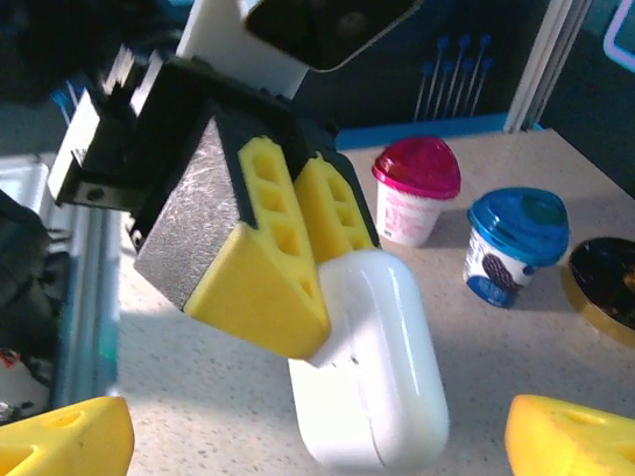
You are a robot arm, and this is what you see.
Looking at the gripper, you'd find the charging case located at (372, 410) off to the right in this shot.
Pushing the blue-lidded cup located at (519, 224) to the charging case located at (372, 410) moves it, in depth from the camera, closer
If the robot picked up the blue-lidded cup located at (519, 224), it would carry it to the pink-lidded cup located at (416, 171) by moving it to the left in the frame.
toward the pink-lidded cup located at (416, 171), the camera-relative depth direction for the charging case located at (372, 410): farther
